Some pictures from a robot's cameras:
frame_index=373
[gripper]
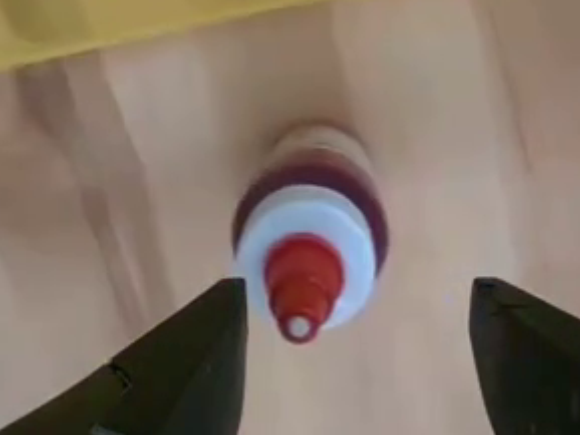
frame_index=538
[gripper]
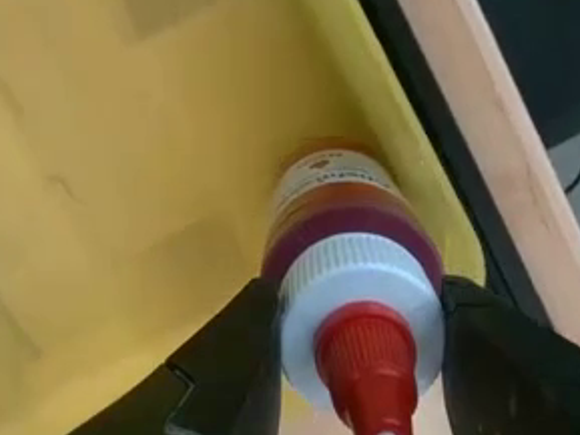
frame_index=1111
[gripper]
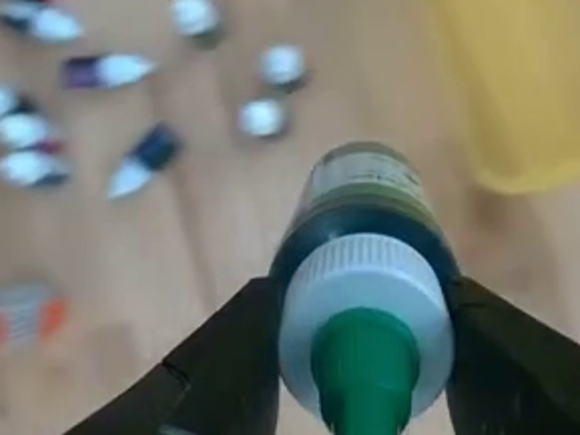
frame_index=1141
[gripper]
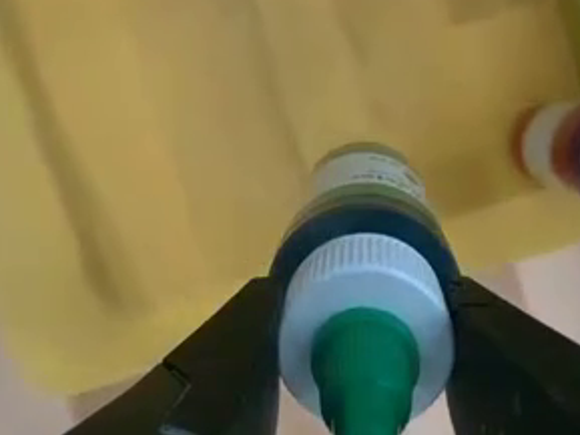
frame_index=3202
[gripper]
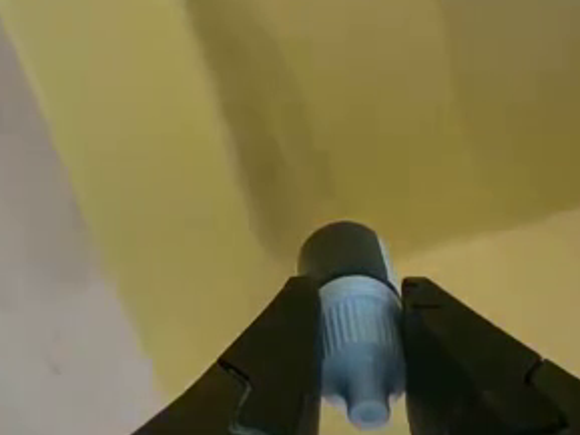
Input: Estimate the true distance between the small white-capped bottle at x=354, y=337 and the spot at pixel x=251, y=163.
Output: 7.8 cm
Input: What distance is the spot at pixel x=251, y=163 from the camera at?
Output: 16.3 cm
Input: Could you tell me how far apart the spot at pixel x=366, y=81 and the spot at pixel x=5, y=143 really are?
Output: 9.2 cm
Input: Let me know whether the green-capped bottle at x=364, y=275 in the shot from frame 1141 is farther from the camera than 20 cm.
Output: no
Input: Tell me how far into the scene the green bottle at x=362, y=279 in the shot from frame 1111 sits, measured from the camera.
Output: 9.2 cm
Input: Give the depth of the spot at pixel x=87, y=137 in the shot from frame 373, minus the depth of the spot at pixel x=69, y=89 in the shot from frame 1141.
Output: -7.6 cm
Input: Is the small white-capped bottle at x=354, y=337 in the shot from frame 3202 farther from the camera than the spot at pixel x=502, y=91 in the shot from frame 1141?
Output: no
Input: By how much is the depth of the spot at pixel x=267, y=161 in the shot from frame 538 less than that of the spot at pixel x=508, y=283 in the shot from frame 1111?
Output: 14.7 cm
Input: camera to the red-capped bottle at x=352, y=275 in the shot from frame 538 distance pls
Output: 9.9 cm
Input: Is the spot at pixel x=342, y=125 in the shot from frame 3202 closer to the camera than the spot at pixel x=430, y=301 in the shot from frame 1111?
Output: no
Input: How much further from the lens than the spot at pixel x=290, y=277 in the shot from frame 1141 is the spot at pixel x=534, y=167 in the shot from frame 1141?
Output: 14.4 cm
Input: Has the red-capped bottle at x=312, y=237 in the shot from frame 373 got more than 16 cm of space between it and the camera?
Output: no
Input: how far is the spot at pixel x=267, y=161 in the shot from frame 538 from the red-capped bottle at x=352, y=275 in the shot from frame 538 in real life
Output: 10.2 cm
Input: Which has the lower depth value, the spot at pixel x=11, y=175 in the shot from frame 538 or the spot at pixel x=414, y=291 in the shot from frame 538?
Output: the spot at pixel x=414, y=291 in the shot from frame 538
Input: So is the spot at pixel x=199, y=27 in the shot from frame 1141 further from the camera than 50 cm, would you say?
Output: no
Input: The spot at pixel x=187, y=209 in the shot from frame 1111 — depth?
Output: 37.3 cm
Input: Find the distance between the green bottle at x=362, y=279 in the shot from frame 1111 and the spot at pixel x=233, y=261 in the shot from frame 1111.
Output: 27.9 cm
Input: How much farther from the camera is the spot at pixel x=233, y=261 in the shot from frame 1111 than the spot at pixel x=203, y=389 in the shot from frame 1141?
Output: 29.9 cm
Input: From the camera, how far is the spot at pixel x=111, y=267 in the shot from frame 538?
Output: 20.5 cm
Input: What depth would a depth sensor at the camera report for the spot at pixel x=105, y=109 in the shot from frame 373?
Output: 21.7 cm
